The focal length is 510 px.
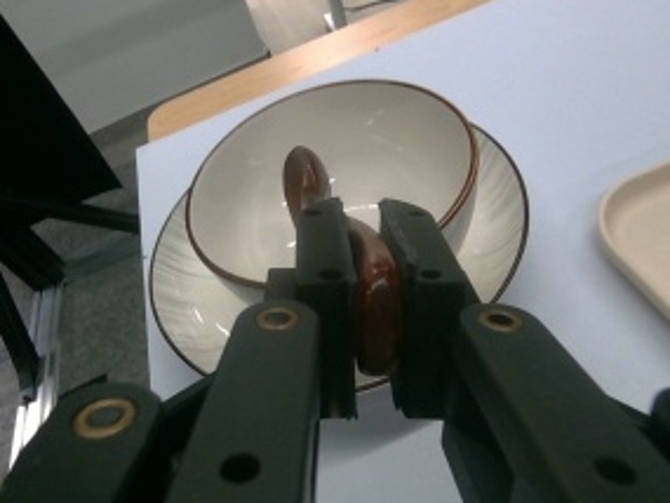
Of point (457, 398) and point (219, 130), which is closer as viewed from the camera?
point (457, 398)

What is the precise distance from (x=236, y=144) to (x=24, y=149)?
3.742 feet

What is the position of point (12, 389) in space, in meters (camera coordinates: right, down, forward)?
(-0.753, 0.322, 1.170)

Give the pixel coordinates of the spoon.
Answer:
[302, 177]

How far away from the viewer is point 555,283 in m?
0.225

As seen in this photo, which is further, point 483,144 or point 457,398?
point 483,144

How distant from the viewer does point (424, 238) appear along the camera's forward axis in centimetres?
10.0

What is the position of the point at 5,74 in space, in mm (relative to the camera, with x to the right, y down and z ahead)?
(-684, -369, 1046)

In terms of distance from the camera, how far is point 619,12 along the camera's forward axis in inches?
13.71

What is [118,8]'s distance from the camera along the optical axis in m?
1.526

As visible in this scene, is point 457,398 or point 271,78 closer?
point 457,398

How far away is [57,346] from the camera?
1.193 m

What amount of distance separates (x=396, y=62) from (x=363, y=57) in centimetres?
3.0

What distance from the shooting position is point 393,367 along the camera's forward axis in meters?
0.095

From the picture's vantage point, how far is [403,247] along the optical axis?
0.313 ft

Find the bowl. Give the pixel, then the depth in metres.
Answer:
(393,139), 0.229 metres

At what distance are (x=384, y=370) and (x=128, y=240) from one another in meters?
1.420

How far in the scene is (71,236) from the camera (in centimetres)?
148.7

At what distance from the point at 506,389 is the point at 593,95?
0.955ft
